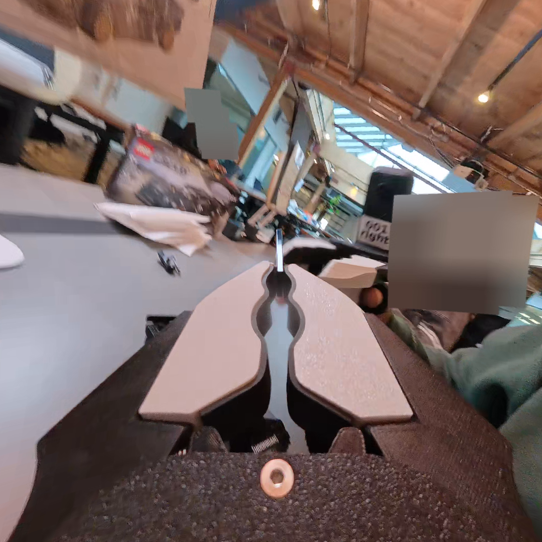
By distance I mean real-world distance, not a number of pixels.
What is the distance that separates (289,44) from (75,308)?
20.455 ft

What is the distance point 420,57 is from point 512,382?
4.842 m

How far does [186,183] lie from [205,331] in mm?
607

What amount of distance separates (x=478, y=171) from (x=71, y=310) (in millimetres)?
5375

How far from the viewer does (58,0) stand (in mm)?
186

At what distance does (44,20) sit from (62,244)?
9.07 inches

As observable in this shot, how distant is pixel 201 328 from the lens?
0.087 meters

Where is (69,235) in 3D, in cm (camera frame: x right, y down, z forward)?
(-25.7, -4.2, 37.1)

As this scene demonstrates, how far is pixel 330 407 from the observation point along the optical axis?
0.063 m

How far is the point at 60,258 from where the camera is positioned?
31.8 cm

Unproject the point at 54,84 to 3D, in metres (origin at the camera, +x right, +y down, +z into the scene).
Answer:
(-0.203, -0.173, 0.283)

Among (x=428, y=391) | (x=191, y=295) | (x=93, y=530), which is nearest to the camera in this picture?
(x=93, y=530)

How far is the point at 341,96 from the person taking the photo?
5.112 meters

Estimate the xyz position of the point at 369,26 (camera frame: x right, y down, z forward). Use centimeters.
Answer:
(134.0, -327.1, 392.3)

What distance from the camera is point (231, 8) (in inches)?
20.80

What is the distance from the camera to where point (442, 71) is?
3438mm

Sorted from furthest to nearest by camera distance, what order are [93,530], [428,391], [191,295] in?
[191,295] > [428,391] > [93,530]

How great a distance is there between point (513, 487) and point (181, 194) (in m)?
0.674

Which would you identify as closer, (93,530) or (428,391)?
(93,530)

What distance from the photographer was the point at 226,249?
748mm

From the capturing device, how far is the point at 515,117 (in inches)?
143.37

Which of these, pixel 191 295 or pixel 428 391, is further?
pixel 191 295
